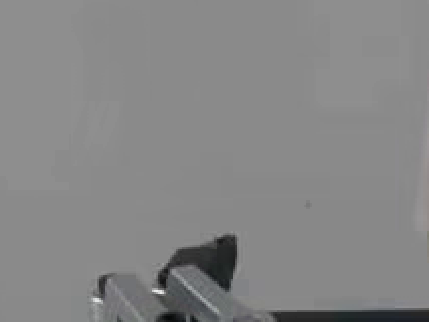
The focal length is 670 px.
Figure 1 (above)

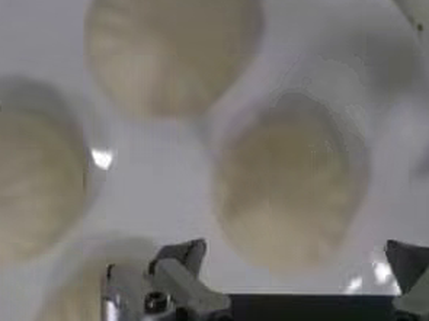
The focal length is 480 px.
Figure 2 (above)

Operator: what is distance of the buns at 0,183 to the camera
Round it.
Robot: 26 centimetres, roughly.
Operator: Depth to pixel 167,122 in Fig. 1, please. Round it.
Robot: Roughly 58 centimetres.
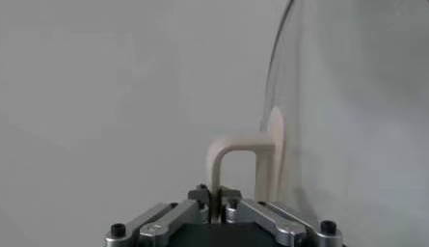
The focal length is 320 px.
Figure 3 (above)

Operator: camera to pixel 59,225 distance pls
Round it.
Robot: The camera is 63 centimetres from pixel 59,225.
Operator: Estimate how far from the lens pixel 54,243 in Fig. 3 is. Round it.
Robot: It's about 64 centimetres away.
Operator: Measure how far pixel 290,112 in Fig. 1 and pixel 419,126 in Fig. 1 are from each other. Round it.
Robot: 11 centimetres
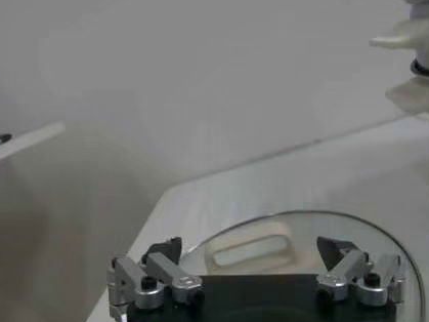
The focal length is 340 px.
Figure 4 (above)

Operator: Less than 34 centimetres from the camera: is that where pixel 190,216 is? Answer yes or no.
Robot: no
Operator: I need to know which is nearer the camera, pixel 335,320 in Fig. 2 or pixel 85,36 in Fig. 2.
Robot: Pixel 335,320 in Fig. 2 is closest.
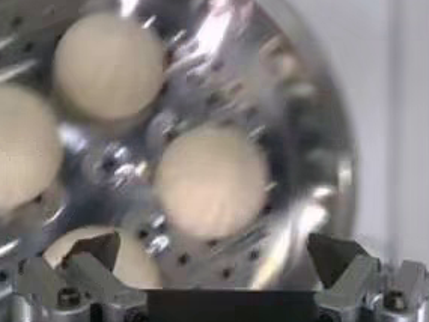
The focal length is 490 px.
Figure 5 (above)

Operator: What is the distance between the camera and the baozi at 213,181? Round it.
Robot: Maybe 31 centimetres.
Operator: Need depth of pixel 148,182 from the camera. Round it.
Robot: 34 centimetres.
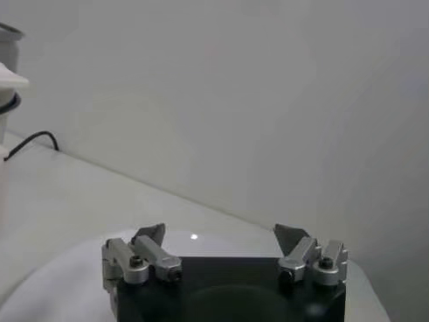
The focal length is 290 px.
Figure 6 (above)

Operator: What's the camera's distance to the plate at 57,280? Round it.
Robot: The depth is 27 centimetres.
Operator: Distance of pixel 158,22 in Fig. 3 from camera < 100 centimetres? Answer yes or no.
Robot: yes
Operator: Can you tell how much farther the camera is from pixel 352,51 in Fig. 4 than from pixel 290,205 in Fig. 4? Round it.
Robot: By about 13 centimetres.
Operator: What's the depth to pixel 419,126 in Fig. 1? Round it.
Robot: It's about 54 centimetres away.
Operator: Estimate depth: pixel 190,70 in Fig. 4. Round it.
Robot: The camera is 65 centimetres from pixel 190,70 in Fig. 4.
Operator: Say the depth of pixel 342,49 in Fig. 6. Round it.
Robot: I'd estimate 44 centimetres.
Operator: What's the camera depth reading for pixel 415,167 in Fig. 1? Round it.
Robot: Approximately 55 centimetres.
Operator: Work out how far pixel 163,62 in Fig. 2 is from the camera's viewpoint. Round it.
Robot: Looks like 26 centimetres.
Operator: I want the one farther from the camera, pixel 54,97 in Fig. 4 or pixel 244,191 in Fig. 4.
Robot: Pixel 54,97 in Fig. 4 lies farther out.
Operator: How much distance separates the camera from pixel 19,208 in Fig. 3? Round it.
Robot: Pixel 19,208 in Fig. 3 sits about 62 centimetres away.
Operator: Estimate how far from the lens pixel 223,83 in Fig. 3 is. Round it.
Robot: Roughly 59 centimetres.
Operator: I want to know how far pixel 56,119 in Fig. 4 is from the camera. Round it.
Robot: Pixel 56,119 in Fig. 4 sits about 72 centimetres away.
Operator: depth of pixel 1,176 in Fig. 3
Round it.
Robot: I'd estimate 60 centimetres.
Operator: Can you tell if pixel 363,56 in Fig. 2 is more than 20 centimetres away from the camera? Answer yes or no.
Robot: yes
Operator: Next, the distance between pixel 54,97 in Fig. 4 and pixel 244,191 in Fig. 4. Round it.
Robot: About 44 centimetres.
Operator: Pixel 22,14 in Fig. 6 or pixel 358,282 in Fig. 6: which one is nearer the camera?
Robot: The nearer one is pixel 358,282 in Fig. 6.
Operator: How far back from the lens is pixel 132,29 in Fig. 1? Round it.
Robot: Depth: 58 centimetres.
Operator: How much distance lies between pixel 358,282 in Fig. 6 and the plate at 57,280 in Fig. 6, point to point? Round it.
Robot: approx 43 centimetres
